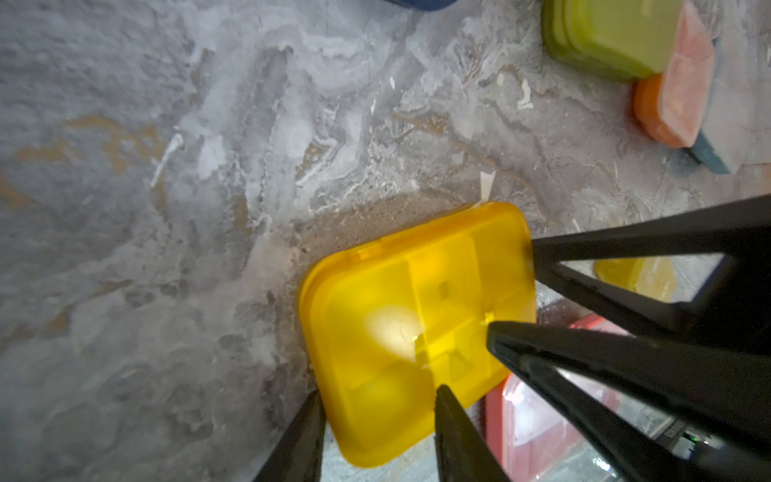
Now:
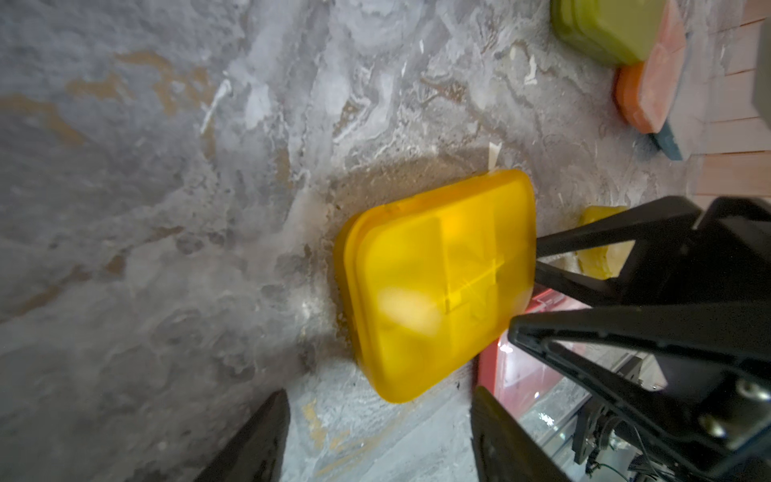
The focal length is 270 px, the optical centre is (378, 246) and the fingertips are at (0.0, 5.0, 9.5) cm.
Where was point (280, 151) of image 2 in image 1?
[237, 198]
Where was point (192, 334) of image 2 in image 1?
[142, 390]
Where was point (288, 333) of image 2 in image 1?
[250, 386]
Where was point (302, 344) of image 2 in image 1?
[267, 397]
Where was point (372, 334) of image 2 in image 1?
[332, 391]
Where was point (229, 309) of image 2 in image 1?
[183, 363]
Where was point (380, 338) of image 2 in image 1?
[342, 395]
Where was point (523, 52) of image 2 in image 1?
[513, 77]
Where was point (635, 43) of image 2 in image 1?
[645, 56]
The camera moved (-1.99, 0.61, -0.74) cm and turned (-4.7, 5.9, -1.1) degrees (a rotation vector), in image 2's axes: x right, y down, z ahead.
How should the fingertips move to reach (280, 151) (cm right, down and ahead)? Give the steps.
Same point in image 1: (237, 198)
Lens distortion: small
Corrected for the turn = (237, 198) rotated by (4.7, -5.9, 1.1) degrees = (197, 168)
Parallax in x = 197 − 280 = -83 px
Pixels from centre = 197 − 378 = -181 px
Depth = (focal length × move right − pixels from centre × move ahead) / parallax = (270 × (-1.99) − (-181) × (-0.74)) / (-83) = (-537.3 − 133.94) / (-83) = -671.24 / (-83) = 8.1 cm
Right of the camera = (x − centre x) × depth / focal length = (280 − 378) × 8.1 / 270 = -2.9 cm
Down from the camera = (y − centre y) × depth / focal length = (151 − 246) × 8.1 / 270 = -2.9 cm
From the fingertips = (right, down, depth) − fingertips = (-2.9, -2.9, 8.1) − (0.0, 5.0, 9.5) = (-2.9, -7.9, -1.4) cm
Between the fingers? no
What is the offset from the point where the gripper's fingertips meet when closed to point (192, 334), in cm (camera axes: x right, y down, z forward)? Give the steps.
Same point in image 1: (142, 390)
Lens distortion: small
Corrected for the turn = (142, 390) rotated by (4.7, -5.9, 1.1) degrees = (97, 371)
Parallax in x = 97 − 192 = -95 px
Pixels from centre = 97 − 378 = -281 px
Depth = (focal length × move right − pixels from centre × move ahead) / parallax = (270 × (-1.99) − (-281) × (-0.74)) / (-95) = (-537.3 − 207.94) / (-95) = -745.24 / (-95) = 7.8 cm
Right of the camera ≈ -5.4 cm
Down from the camera ≈ 2.4 cm
From the fingertips = (right, down, depth) − fingertips = (-5.4, 2.4, 7.8) − (0.0, 5.0, 9.5) = (-5.4, -2.6, -1.7) cm
Between the fingers? no
